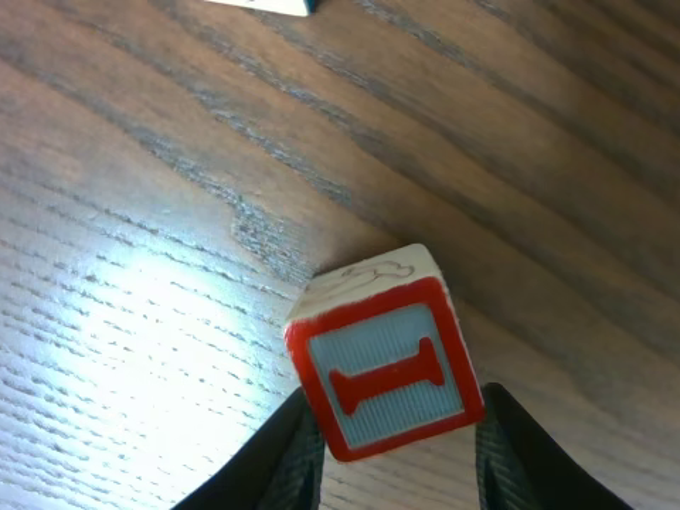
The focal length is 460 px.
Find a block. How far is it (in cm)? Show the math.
Pixel: (376, 346)
Edges: (300, 381), (457, 329)
Apparent size = √((457 - 300)² + (381 - 329)²) = 165 px
True size ≈ 2.9 cm
Distance from the camera = focal length · true size / apparent size = 460 · 2.9 / 165 = 8.1 cm
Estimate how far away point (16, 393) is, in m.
0.109
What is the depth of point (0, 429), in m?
0.110
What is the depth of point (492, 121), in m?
0.105
